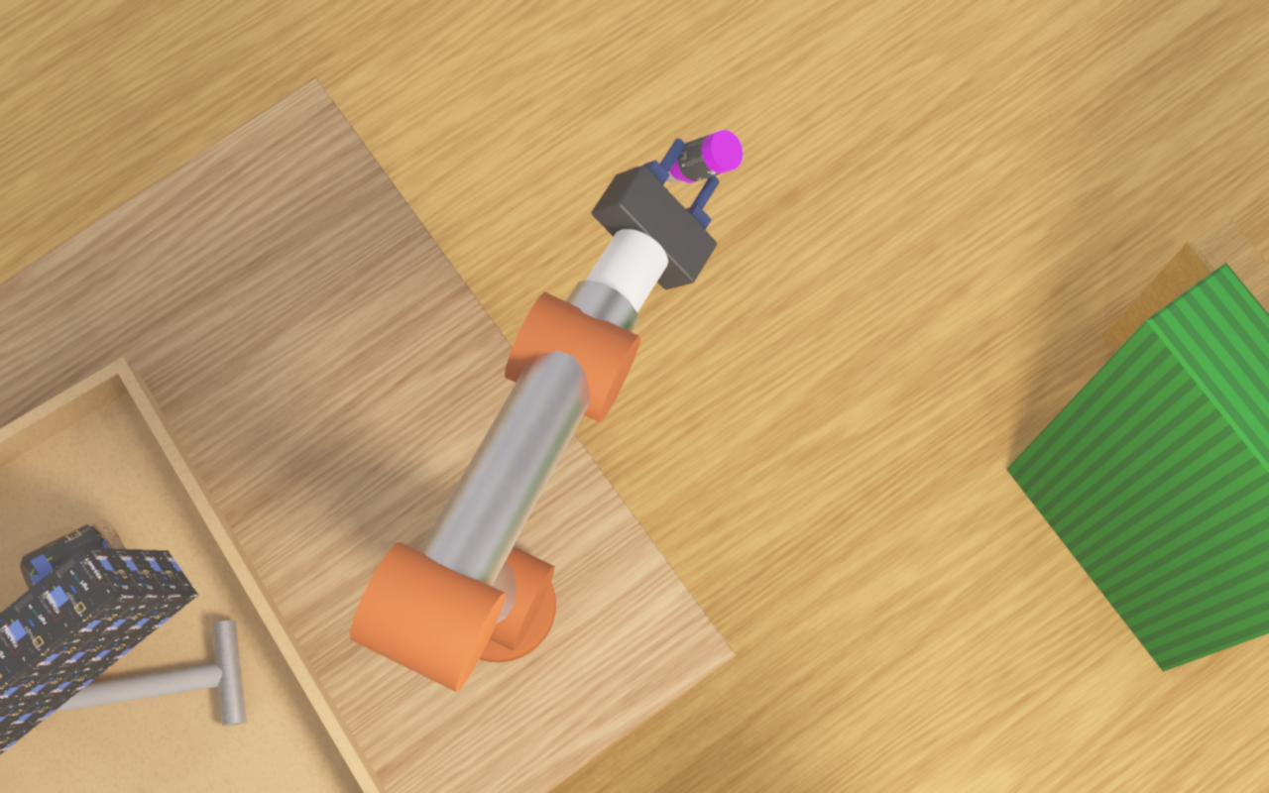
Depth difference? the spot at <725, 1> vs. the spot at <553, 352>.
=> About 3.5 ft.
is the spot at <400, 23> more distant from the lens than the bottle near <707, 158>
Reply YES or NO.
=> YES.
Need depth of the hammer near <180, 681> from the camera.
=> About 7.0 ft.
What's the distance from my viewpoint to the spot at <507, 659>?
=> About 7.0 ft.
